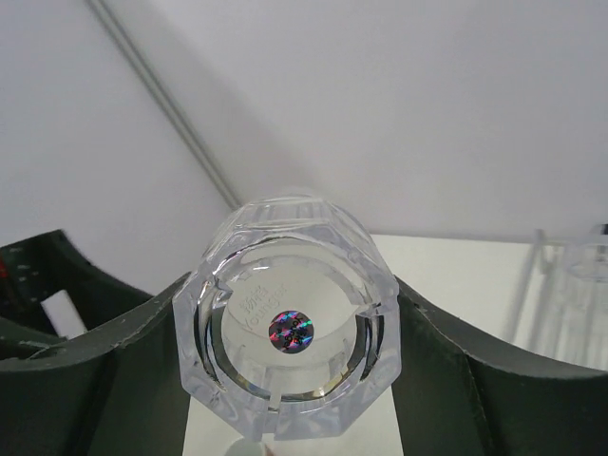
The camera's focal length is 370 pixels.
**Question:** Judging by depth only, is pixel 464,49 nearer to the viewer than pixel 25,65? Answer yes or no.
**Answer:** Yes

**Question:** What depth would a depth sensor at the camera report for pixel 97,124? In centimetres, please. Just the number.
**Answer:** 75

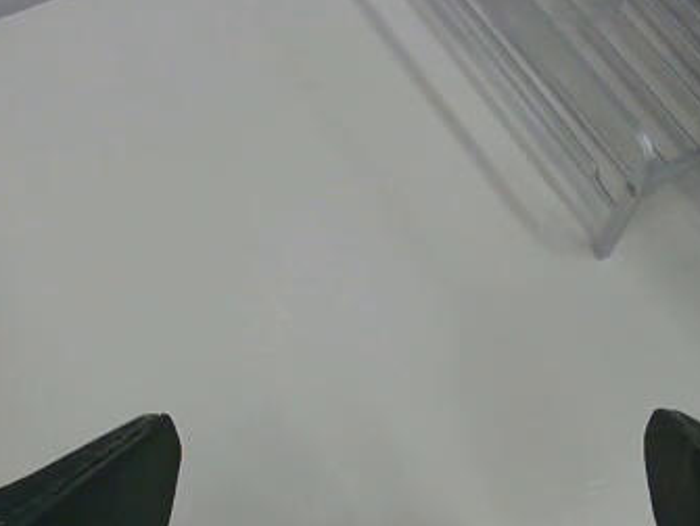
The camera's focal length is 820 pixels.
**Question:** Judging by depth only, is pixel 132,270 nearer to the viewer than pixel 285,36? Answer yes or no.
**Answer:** Yes

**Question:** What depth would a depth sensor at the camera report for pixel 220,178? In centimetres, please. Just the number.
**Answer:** 51

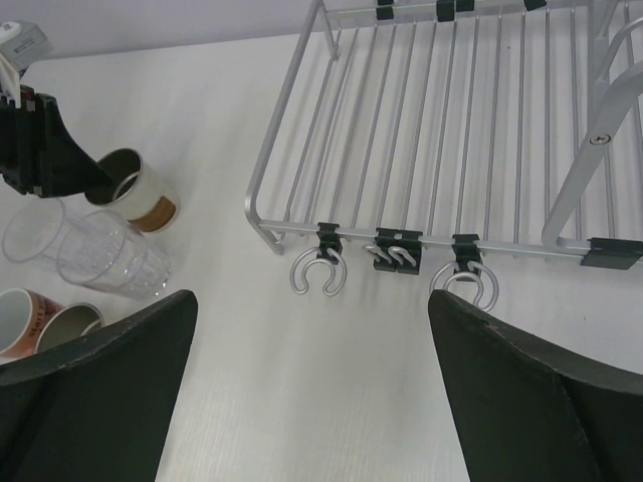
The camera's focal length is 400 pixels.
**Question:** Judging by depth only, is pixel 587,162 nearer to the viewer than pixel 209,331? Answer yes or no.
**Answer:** Yes

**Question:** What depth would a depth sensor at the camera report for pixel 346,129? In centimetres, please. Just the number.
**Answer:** 49

